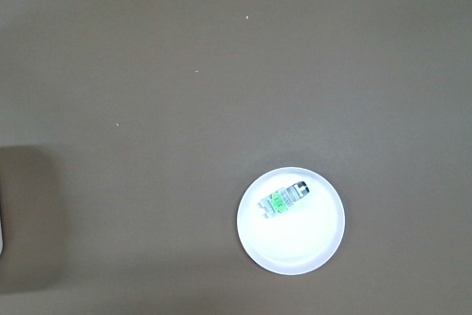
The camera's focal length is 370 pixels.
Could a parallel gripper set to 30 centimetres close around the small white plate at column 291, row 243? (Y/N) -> Y.
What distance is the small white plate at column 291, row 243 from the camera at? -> Maybe 64.0 centimetres.
